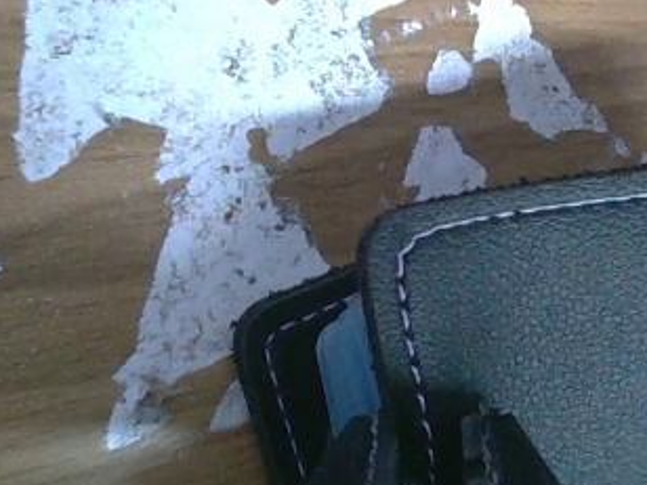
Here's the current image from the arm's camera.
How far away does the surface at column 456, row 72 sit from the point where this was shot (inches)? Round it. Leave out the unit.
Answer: 4
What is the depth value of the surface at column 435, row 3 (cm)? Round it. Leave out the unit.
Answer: 11
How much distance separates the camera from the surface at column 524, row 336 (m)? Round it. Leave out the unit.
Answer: 0.09
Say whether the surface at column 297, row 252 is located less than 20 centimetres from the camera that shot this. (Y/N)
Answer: Y
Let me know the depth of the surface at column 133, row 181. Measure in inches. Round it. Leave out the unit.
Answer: 4
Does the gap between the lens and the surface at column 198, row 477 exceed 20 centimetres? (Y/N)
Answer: N
